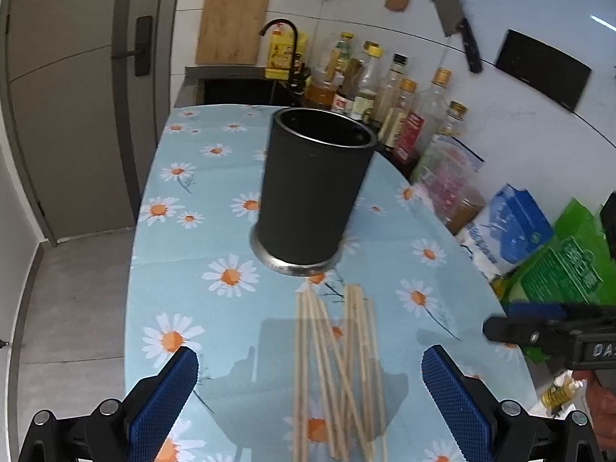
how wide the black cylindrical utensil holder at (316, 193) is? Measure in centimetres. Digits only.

9.7

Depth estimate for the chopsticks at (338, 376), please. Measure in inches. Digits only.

10.1

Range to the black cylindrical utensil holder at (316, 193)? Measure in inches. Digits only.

9.8

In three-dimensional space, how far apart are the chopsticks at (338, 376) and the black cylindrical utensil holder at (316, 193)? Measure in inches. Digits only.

6.8

